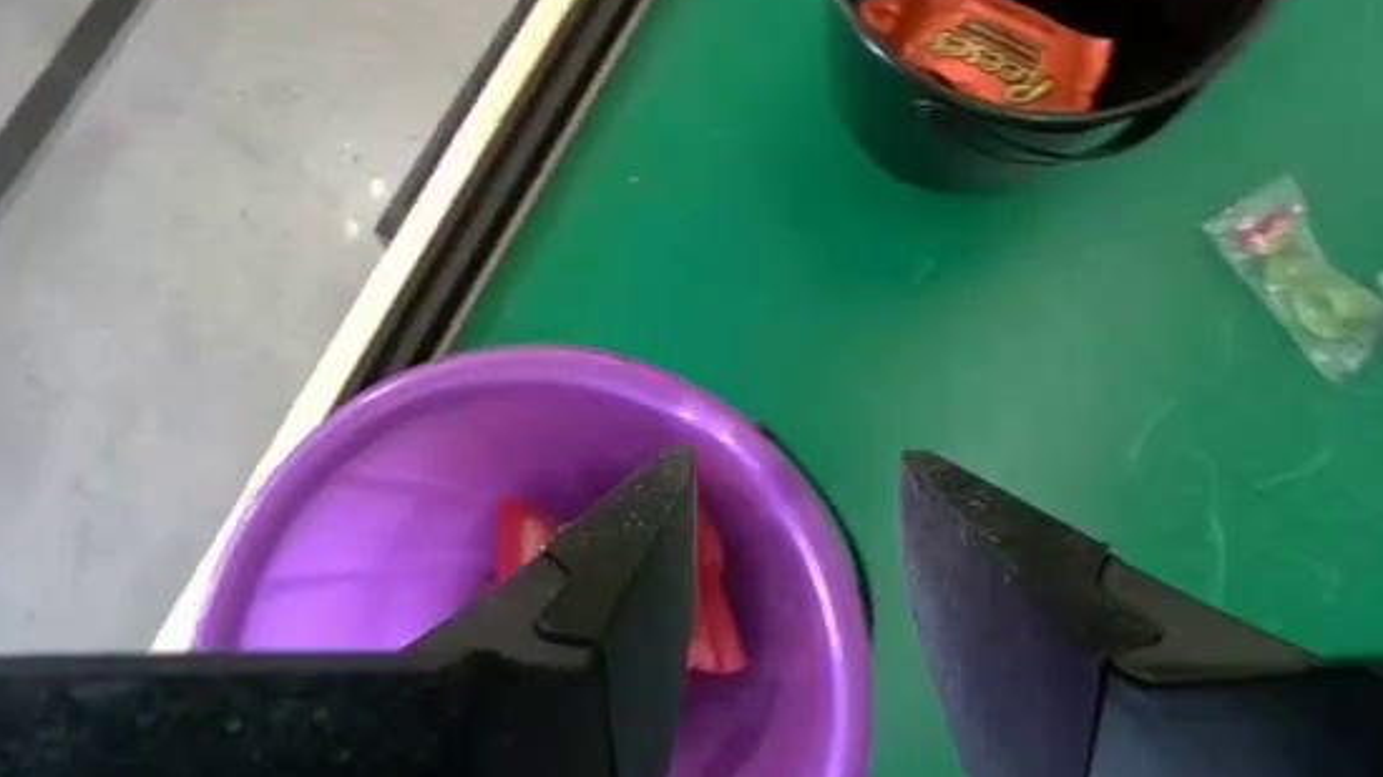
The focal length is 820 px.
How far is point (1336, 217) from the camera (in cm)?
33.9
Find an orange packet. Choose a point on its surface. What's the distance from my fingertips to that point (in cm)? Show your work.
Where the fingertips would meet: pixel (801, 485), depth ≈ 11.0 cm
Orange packet: pixel (984, 44), depth ≈ 30.8 cm
Forward = object depth − fingertip depth = 30.8 − 11.0 = 19.8 cm
Right of the fingertips ≈ 8.8 cm
Down from the fingertips ≈ -13.2 cm
Distance = √(forward² + right² + down²) = √(19.8² + 8.8² + (-13.2)²) = 25.4 cm
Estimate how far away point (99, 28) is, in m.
1.297
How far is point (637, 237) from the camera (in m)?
0.350
